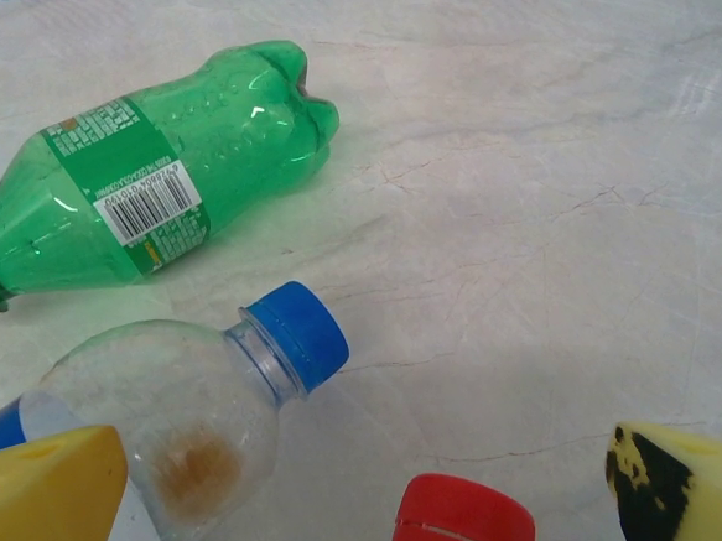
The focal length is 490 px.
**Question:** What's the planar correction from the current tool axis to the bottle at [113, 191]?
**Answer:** 81 mm left, 25 mm up.

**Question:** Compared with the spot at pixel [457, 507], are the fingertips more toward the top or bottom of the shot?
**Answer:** Top.

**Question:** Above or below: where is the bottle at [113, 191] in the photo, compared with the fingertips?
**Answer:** Above.

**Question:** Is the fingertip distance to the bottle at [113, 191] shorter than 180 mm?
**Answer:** Yes.

